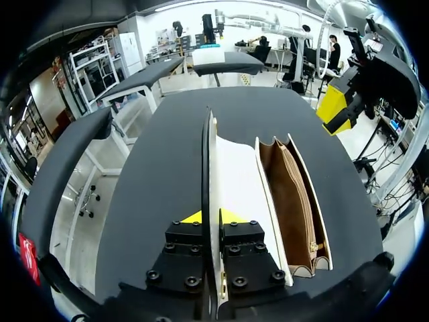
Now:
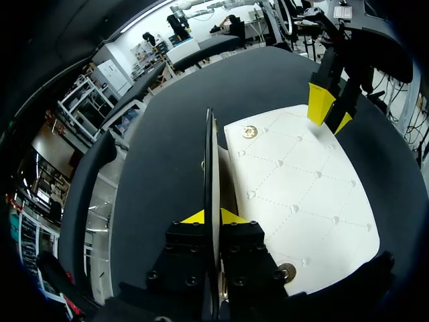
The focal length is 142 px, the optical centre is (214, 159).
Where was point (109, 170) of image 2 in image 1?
[93, 143]
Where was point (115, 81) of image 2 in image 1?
[129, 56]
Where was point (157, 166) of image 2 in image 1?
[169, 179]
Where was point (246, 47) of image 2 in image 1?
[262, 72]
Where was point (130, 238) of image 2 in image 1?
[128, 242]
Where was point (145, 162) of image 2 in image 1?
[154, 168]
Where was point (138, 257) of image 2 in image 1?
[136, 263]
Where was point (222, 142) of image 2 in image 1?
hidden
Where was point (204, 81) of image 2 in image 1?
[227, 104]
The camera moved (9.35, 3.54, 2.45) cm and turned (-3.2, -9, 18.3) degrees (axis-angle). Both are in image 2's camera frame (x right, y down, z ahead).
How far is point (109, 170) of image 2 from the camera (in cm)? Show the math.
In image 1: (93, 143)
Lens distortion: too large to triangulate
Depth by eye ≈ 223.9 cm
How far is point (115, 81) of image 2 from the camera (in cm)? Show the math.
In image 1: (129, 56)
Lens distortion: too large to triangulate
Depth by eye ≈ 344.1 cm
